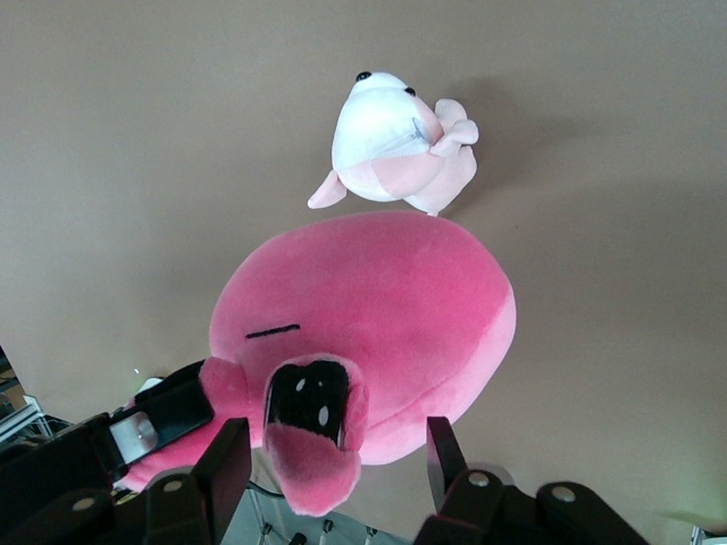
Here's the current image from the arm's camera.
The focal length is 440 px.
the dark eye depth (from camera) - 16.2 centimetres
grip width for the dark eye - 3.1 centimetres
the toy camera depth - 18.8 centimetres
